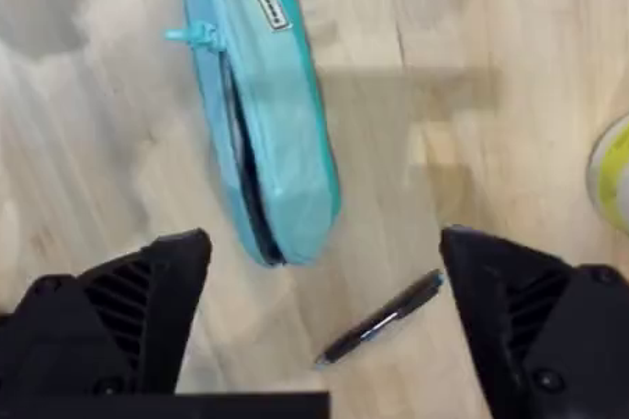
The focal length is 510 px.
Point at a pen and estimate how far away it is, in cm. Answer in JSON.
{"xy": [422, 290], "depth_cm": 44.4}
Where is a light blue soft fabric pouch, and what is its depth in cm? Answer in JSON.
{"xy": [242, 34], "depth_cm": 30.6}
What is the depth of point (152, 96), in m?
0.402
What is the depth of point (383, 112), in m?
0.406
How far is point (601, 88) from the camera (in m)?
0.403
